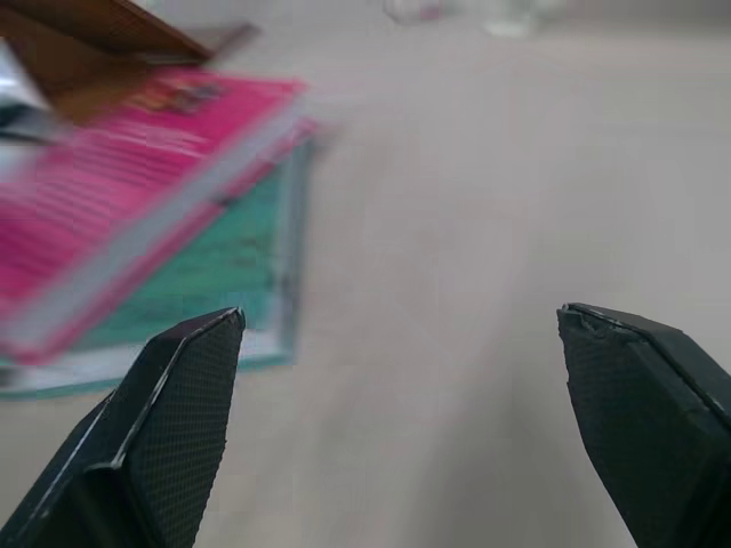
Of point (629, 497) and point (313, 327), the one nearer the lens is point (629, 497).
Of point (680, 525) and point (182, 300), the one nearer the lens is point (680, 525).
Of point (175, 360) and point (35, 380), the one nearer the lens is point (175, 360).
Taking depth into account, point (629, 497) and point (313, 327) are 16cm apart.
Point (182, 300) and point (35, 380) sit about 8cm from each other.
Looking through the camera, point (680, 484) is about 6cm away.
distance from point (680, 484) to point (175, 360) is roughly 8cm
